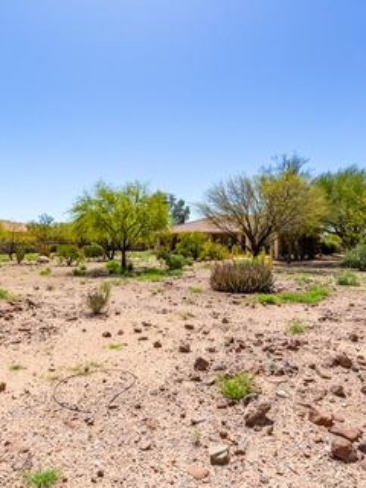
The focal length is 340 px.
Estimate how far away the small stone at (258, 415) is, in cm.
302.1
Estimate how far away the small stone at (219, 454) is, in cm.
259.2
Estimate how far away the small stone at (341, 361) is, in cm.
414.5
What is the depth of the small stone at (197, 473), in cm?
247.1
